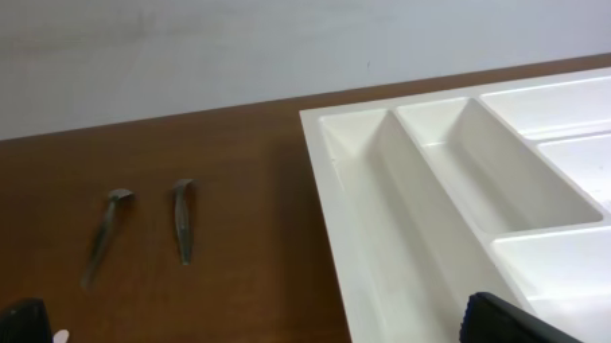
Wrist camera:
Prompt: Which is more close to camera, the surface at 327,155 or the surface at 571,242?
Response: The surface at 571,242.

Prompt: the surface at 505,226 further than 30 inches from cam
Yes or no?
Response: No.

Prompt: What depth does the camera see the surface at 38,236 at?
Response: 15.9 inches.

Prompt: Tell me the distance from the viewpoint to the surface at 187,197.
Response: 17.2 inches.

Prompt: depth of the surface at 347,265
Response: 10.7 inches.

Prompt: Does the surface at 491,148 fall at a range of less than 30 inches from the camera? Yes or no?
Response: Yes.

